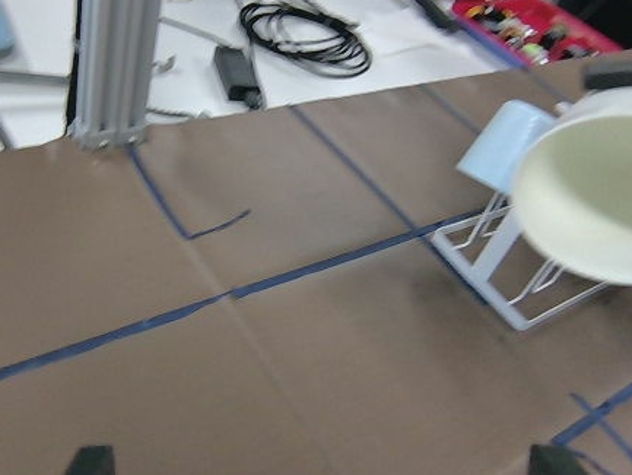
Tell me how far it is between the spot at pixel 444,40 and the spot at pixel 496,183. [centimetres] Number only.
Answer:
73.1
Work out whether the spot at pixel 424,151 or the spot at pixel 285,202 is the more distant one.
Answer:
spot at pixel 424,151
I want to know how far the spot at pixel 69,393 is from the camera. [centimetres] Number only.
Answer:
47.8
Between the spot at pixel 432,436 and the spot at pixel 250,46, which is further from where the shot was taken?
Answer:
spot at pixel 250,46
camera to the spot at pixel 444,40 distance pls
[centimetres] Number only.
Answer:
129.0
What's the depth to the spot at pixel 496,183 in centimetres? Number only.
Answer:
64.0
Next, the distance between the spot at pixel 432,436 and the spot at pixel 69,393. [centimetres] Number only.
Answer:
28.2
